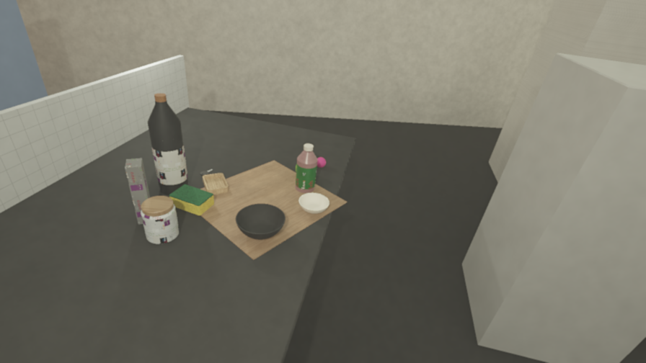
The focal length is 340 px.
Operator: distance from camera to the tray at (x=215, y=184)? Round it.
Robot: Somewhere near 113 cm.
Operator: how far is it the box at (x=137, y=184) to the bottle at (x=306, y=170)
Round it.
Robot: Best guess: 49 cm.
Operator: Farther one, the spot at pixel (x=289, y=168) or the bowl at (x=313, y=202)?
Robot: I'd go with the spot at pixel (x=289, y=168).
Operator: Who is nearer to the camera, the bottle at (x=306, y=170) or the spot at pixel (x=302, y=129)?
Robot: The bottle at (x=306, y=170) is closer to the camera.
